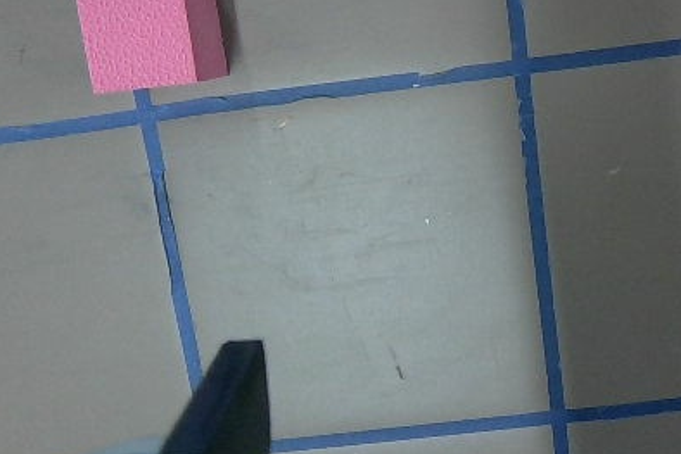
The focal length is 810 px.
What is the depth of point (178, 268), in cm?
53.3
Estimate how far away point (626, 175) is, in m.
0.514
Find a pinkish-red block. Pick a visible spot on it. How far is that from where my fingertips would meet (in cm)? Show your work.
Where the fingertips would meet: pixel (509, 350), depth ≈ 15.9 cm
Pinkish-red block: pixel (151, 31), depth ≈ 44.3 cm
Ahead = object depth - fingertip depth = 44.3 - 15.9 = 28.4 cm
Right of the fingertips ≈ -17.6 cm
Down from the fingertips ≈ -10.6 cm
Straight-line distance = √(ahead² + right² + down²) = √(28.4² + (-17.6)² + (-10.6)²) = 35.1 cm
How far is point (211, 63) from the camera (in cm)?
47.5
